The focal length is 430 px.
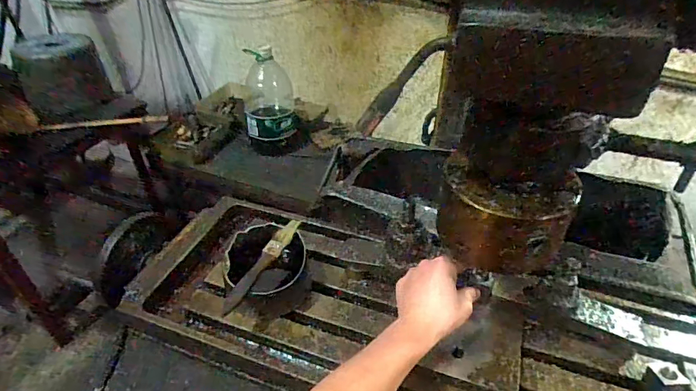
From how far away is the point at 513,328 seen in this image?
48.2cm

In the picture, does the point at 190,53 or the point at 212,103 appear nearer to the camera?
the point at 212,103

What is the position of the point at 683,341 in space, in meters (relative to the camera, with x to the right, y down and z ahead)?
(0.390, 0.170, 0.496)

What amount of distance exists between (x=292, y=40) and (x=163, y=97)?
82.6cm

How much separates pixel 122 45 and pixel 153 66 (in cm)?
16.4

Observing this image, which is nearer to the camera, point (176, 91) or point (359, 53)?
point (359, 53)

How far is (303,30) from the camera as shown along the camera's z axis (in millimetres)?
1768

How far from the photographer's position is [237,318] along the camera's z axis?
51.3cm

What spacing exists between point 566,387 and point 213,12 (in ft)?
6.63

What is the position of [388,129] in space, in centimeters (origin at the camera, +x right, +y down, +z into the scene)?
(17.6, -29.1, 187.3)

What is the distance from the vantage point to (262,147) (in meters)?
1.57

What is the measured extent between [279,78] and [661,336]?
132.2 centimetres

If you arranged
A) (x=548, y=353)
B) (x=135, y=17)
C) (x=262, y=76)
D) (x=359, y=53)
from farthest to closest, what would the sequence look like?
(x=135, y=17)
(x=359, y=53)
(x=262, y=76)
(x=548, y=353)

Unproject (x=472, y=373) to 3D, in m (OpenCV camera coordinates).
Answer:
(0.131, 0.189, 0.452)

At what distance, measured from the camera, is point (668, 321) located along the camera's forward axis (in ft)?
1.71

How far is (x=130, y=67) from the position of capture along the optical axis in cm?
215.3

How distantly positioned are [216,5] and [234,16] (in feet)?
0.47

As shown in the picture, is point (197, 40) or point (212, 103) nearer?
point (212, 103)

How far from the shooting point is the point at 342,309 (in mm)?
534

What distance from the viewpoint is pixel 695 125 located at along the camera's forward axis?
1360 millimetres

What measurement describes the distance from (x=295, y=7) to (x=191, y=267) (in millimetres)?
1416

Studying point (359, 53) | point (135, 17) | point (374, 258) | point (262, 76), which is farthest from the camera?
point (135, 17)

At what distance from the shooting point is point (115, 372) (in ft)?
1.43
